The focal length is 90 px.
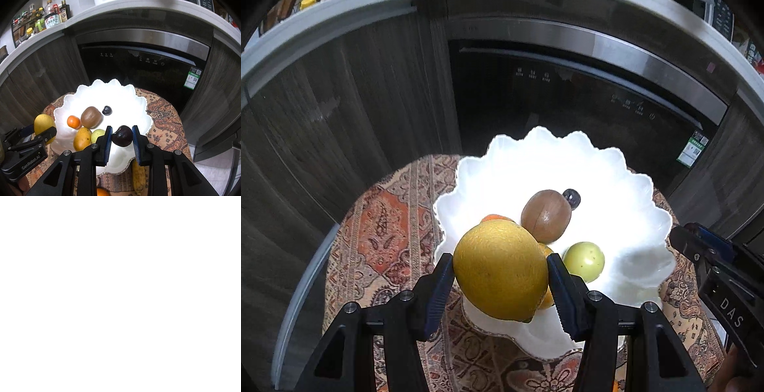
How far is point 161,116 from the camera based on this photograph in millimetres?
273

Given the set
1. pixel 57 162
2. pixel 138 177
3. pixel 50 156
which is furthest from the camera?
pixel 50 156

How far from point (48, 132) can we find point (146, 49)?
0.358 metres

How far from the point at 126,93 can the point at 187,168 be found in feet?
0.835

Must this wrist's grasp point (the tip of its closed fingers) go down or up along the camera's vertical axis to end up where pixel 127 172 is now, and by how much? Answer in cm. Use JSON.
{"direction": "down", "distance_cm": 13.2}

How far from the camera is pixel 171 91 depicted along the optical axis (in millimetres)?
344

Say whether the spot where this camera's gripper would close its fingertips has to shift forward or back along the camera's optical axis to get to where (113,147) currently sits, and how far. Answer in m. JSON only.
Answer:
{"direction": "forward", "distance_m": 0.097}

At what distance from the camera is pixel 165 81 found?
1.076ft

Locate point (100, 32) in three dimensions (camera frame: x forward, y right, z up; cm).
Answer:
(29.2, -8.5, 29.4)

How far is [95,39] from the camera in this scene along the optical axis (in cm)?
33.0

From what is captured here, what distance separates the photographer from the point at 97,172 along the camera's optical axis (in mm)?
145

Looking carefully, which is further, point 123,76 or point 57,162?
point 123,76

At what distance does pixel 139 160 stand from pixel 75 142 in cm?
20.7

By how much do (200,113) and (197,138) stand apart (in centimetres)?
27.0

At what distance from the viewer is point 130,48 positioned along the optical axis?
301 mm

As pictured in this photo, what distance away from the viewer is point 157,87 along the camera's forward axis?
37.0 centimetres

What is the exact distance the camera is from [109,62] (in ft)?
1.321

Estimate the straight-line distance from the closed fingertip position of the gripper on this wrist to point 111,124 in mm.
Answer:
147

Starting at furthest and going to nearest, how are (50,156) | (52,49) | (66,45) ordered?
(66,45)
(52,49)
(50,156)

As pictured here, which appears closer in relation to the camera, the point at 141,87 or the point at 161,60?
the point at 161,60

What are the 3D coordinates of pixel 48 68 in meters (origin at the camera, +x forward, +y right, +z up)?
(0.349, -0.384, 0.185)

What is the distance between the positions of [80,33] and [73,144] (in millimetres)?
486

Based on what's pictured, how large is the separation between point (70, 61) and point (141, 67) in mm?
419

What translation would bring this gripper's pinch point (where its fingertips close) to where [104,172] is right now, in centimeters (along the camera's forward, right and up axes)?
(1.4, -3.5, -9.7)

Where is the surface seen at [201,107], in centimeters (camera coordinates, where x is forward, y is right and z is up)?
(29.4, 34.7, -1.3)

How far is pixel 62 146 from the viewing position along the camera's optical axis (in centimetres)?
19.9
